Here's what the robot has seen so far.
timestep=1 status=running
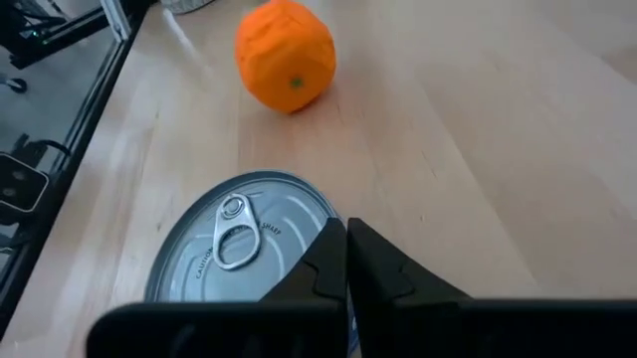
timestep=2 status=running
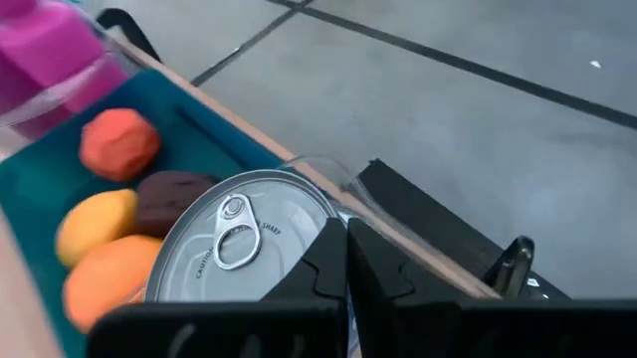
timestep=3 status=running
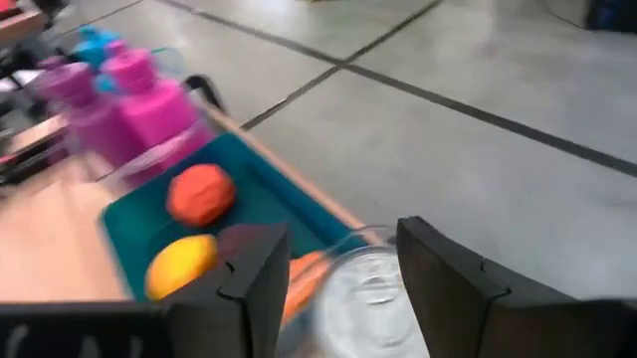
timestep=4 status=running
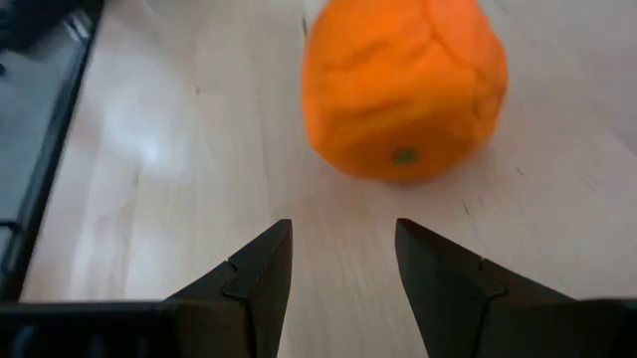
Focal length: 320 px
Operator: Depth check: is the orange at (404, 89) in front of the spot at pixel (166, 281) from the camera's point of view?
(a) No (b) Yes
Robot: b
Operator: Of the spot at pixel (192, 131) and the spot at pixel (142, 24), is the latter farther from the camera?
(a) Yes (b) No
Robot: a
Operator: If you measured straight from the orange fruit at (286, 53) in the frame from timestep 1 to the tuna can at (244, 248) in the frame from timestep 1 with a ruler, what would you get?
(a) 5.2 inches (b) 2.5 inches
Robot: a
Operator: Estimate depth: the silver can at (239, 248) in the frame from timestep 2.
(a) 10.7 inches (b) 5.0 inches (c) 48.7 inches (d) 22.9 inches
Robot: b
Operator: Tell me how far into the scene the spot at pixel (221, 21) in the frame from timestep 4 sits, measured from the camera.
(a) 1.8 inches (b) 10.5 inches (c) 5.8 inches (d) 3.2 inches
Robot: b
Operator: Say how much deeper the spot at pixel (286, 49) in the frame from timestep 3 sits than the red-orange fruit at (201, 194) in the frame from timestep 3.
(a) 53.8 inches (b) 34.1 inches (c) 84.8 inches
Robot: c
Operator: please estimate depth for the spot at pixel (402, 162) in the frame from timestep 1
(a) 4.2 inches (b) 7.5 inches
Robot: b
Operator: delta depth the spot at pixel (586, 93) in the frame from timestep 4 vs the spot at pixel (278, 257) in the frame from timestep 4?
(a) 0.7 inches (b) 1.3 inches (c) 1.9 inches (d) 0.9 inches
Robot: c
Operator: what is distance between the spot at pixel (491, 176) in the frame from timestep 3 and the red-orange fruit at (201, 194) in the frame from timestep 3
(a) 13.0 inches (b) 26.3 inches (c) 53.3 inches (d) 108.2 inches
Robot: c
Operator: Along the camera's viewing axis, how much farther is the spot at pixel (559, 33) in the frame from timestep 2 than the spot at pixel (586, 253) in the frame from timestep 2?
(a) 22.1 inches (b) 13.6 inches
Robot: a
